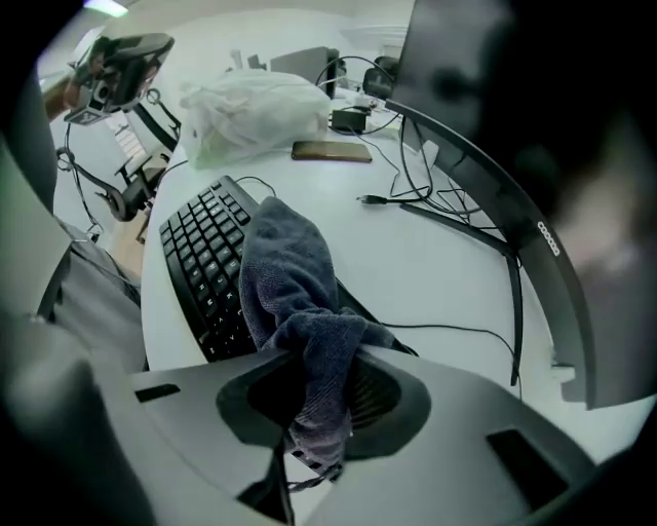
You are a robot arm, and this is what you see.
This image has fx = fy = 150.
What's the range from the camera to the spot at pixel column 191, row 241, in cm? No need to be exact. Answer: 14cm
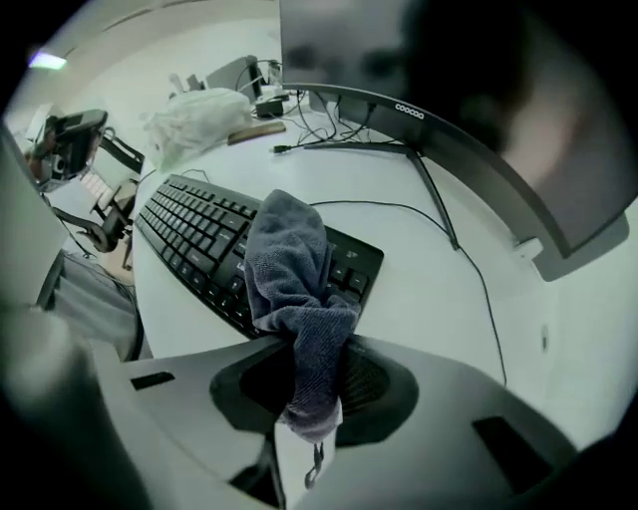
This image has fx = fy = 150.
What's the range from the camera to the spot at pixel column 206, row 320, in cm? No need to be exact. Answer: 14cm
